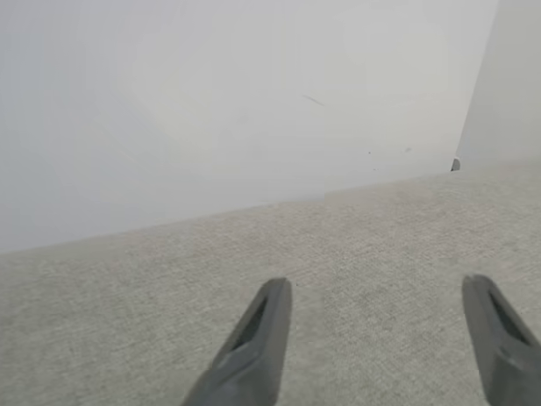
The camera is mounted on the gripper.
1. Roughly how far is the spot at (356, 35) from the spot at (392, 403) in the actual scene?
39.1 cm
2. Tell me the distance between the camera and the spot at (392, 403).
13.9 cm
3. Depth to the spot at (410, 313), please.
17.8 cm
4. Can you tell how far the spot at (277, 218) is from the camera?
25.6 cm
